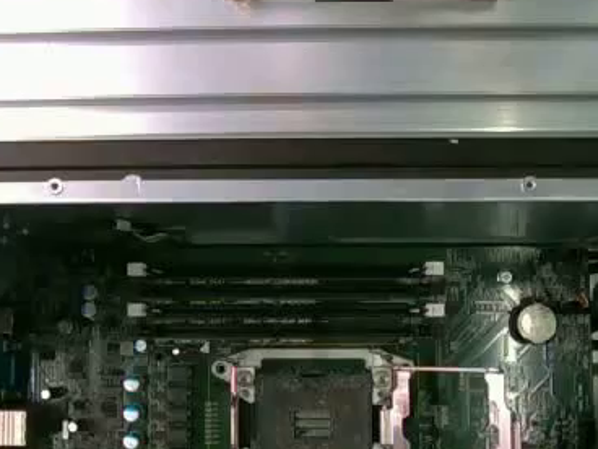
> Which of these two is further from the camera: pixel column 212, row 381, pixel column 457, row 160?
Pixel column 212, row 381
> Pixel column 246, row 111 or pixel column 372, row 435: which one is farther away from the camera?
Pixel column 246, row 111
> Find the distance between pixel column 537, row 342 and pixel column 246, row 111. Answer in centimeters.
Approximately 19.7cm
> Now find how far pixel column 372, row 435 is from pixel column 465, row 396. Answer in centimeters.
Approximately 5.2cm
